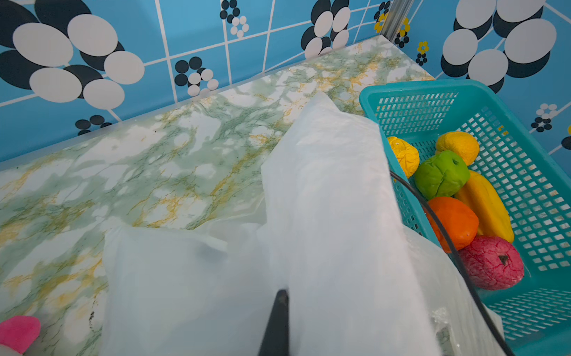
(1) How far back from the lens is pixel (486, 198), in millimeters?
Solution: 368 millimeters
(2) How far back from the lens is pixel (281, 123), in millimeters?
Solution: 451 millimeters
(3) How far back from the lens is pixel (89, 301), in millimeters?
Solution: 289 millimeters
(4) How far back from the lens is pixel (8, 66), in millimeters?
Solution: 302 millimeters
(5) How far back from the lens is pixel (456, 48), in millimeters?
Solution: 568 millimeters
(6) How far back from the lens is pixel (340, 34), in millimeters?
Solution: 591 millimeters
